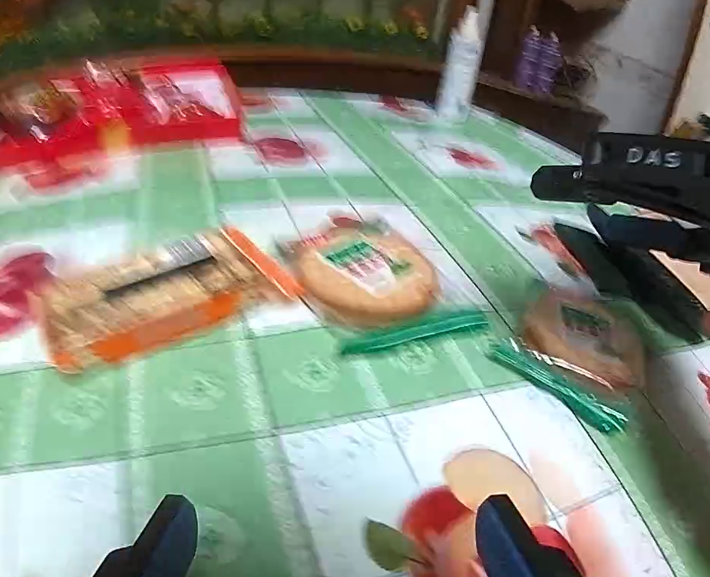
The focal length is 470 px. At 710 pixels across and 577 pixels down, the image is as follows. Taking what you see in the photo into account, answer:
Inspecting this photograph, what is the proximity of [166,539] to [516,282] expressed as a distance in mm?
272

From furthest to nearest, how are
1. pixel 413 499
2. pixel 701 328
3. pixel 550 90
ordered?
pixel 550 90
pixel 701 328
pixel 413 499

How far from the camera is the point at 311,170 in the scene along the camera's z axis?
1.341ft

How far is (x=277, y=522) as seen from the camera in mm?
146

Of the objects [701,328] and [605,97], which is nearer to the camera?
[701,328]

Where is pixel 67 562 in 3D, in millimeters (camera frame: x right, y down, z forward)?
(-97, 87, 116)

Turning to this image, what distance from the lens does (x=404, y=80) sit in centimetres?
137.3

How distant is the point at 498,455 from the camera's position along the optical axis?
0.185 meters

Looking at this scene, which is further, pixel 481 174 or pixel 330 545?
pixel 481 174

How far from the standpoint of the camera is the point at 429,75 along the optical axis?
138.8 cm

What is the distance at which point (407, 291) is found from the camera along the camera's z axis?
23.9 centimetres

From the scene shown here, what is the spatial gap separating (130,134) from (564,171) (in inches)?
14.84

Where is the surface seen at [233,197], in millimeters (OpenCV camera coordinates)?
(-90, -71, 344)

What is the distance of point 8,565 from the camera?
0.108m

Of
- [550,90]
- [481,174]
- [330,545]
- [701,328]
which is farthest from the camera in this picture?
[550,90]

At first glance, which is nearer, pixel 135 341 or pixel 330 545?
pixel 330 545

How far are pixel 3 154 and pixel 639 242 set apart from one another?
0.525 metres

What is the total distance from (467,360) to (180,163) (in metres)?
0.311

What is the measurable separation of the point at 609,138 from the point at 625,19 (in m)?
1.785

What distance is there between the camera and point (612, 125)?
1530 mm

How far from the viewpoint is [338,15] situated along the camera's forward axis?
4.169ft

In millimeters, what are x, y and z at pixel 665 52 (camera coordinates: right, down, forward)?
(1082, -896, 1254)

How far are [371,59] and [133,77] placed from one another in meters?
0.915
